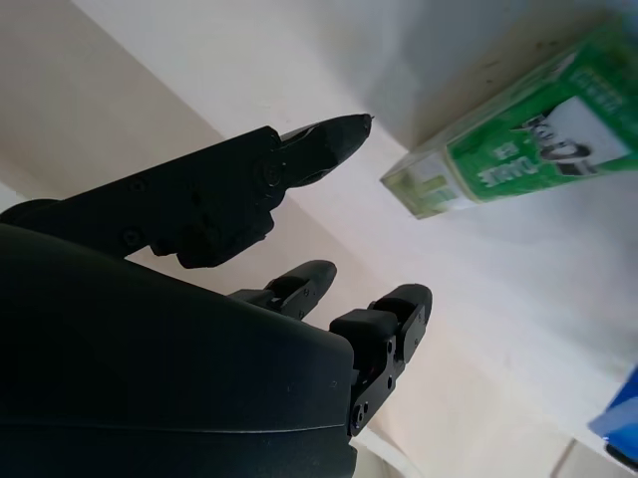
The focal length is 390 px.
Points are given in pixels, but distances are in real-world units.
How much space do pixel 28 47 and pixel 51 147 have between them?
0.15m

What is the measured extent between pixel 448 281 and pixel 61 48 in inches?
26.38

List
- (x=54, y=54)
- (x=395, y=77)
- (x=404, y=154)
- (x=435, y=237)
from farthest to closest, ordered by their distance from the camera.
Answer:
(x=54, y=54) → (x=435, y=237) → (x=404, y=154) → (x=395, y=77)

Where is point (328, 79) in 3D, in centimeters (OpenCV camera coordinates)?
(0.1, -9.9, 24.0)

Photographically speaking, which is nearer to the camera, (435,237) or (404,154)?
(404,154)

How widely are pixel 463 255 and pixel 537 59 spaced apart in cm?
21.3

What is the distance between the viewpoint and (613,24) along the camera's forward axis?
105 millimetres

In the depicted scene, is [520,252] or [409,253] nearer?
[520,252]

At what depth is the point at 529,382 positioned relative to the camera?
0.59 m

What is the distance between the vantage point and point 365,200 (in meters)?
0.38

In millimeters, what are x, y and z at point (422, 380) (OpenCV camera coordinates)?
(237, 352, 975)

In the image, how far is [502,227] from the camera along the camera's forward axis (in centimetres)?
24.3

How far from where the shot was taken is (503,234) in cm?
24.9

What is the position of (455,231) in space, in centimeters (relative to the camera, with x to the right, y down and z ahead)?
(9.7, -0.6, 29.7)

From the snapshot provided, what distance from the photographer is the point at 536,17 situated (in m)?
0.12

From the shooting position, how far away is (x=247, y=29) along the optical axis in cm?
25.7

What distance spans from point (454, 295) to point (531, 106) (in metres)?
0.36

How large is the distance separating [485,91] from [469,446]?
106.9 centimetres

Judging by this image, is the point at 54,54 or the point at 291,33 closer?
the point at 291,33

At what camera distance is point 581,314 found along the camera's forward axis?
0.27 m

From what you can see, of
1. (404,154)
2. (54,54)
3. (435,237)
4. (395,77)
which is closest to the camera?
(395,77)

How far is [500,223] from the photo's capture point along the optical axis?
24.0 cm

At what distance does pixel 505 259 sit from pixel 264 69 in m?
0.23
